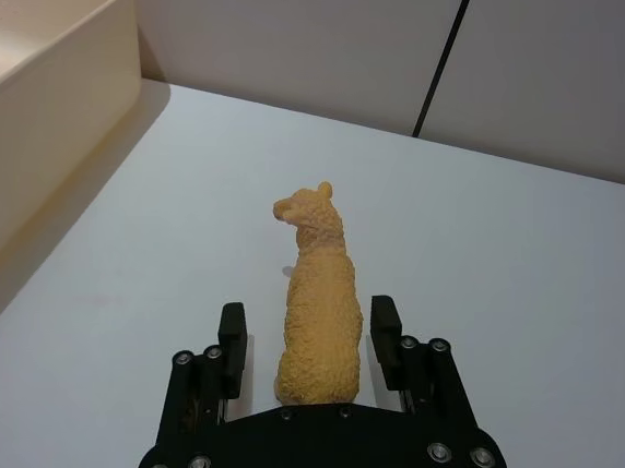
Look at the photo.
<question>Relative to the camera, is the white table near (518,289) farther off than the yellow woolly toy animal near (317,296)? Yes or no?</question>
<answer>yes</answer>
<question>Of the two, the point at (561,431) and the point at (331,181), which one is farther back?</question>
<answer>The point at (331,181) lies farther out.</answer>
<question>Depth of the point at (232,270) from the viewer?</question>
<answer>About 8.4 in from the camera.</answer>
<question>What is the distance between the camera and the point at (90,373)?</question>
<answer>Close to 6.7 in.</answer>
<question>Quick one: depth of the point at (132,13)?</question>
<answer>That's 9.3 in.</answer>
